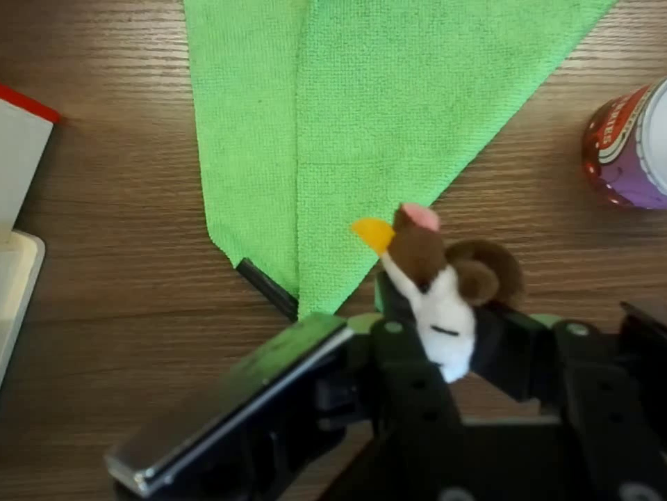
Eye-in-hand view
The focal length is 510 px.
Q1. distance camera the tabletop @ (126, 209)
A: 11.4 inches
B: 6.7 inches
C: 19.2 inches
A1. A: 11.4 inches

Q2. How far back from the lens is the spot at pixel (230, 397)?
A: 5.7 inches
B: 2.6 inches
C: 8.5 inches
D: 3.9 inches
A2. D: 3.9 inches

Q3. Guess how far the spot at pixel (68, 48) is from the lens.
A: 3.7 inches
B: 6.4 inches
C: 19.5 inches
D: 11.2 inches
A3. D: 11.2 inches

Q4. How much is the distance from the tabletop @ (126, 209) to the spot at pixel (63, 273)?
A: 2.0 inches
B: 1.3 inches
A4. A: 2.0 inches

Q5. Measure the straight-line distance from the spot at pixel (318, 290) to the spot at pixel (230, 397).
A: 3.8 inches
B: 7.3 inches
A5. B: 7.3 inches

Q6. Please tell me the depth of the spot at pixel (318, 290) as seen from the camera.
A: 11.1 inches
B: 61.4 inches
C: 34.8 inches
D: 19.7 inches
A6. A: 11.1 inches

